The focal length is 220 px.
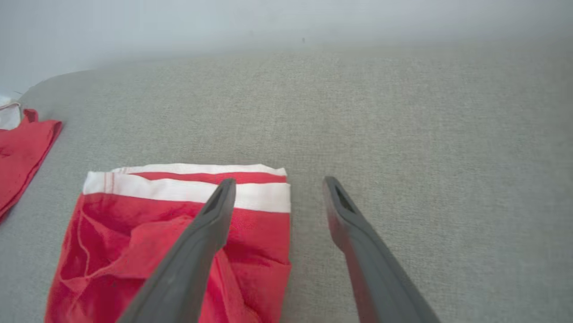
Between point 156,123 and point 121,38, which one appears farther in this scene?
point 121,38

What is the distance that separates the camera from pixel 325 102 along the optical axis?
8.79 inches

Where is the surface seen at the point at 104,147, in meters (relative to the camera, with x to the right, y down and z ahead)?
(-0.241, -0.040, 0.281)

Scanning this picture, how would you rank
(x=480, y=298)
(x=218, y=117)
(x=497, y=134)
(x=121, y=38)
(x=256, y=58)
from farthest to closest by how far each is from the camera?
(x=121, y=38)
(x=256, y=58)
(x=218, y=117)
(x=497, y=134)
(x=480, y=298)

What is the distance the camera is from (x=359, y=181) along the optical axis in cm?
18.5

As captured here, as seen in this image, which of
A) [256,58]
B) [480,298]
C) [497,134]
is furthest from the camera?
[256,58]

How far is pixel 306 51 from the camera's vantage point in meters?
0.260

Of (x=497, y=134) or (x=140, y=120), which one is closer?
(x=497, y=134)

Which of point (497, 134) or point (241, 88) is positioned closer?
point (497, 134)

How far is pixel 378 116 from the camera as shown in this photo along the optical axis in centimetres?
20.3

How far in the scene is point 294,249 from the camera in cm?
17.9

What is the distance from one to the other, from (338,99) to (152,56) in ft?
1.633

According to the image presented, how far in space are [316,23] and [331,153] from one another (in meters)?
0.296

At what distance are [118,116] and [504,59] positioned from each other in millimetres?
454

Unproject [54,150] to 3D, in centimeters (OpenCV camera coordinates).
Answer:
(-34.9, -4.2, 31.1)

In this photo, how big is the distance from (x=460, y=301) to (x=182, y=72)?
0.386 m

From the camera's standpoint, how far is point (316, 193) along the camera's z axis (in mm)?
190

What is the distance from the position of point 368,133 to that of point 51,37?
751mm

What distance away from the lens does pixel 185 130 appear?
0.254 meters

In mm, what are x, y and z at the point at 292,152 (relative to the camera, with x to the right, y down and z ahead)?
(6, -25, 210)

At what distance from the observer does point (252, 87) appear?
0.840 feet

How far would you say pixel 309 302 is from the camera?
0.165 metres

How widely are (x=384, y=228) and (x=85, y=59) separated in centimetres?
77.3
